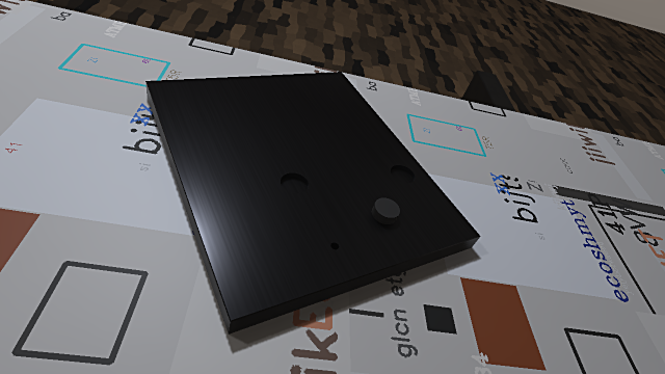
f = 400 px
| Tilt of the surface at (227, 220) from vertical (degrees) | 90 |
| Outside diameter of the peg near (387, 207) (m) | 0.017 |
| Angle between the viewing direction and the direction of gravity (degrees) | 47 |
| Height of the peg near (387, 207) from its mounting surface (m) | 0.007 |
